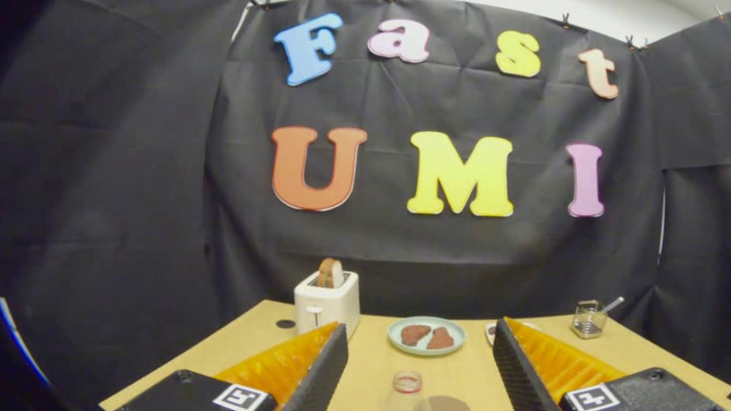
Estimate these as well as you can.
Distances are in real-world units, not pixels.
The point at (x=646, y=182) lies at a distance from the point at (x=387, y=401) of about 128.8 centimeters.
As far as I can tell, the point at (x=276, y=338) is 68.6 centimeters from the camera.
The estimated depth of the point at (x=201, y=110) from the camera is 91.8 centimeters.
The point at (x=646, y=182) sits 83.1 centimeters from the camera.
A straight line from the point at (x=201, y=110) to the point at (x=603, y=299) would be 169.7 centimeters long.
